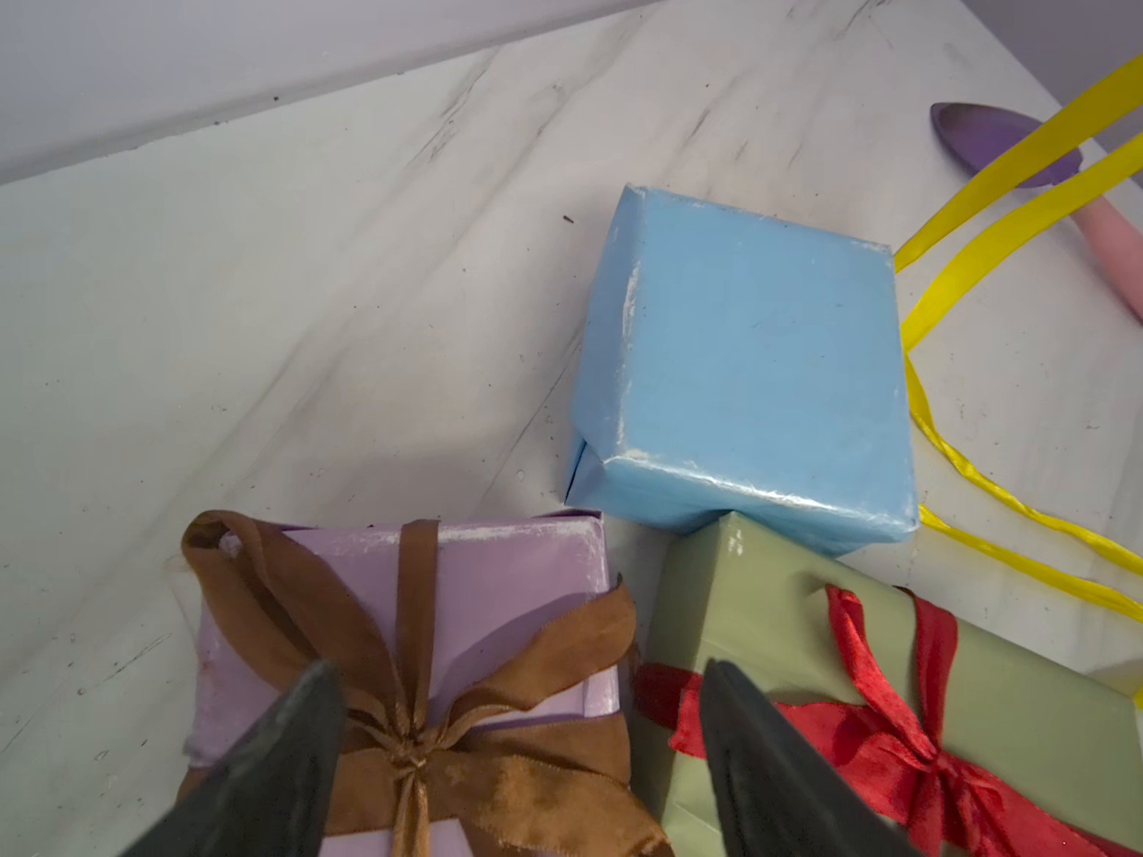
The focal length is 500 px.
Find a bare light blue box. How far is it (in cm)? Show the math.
Location: (741, 379)
Edges: (737, 510), (785, 222)
Span in pixels = sqrt((785 - 737)^2 + (510 - 222)^2) = 292 px
Physical span ≈ 13.0 cm
Depth = focal length * physical span / span in pixels = 500 * 13.0 / 292 = 22.3 cm
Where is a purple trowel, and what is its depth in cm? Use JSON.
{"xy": [977, 130], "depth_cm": 36.7}
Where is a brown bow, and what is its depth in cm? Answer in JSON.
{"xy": [529, 785], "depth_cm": 14.9}
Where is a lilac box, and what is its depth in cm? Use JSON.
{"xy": [524, 569], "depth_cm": 17.4}
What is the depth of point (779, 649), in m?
0.188
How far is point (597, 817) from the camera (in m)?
0.149
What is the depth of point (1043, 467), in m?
0.299
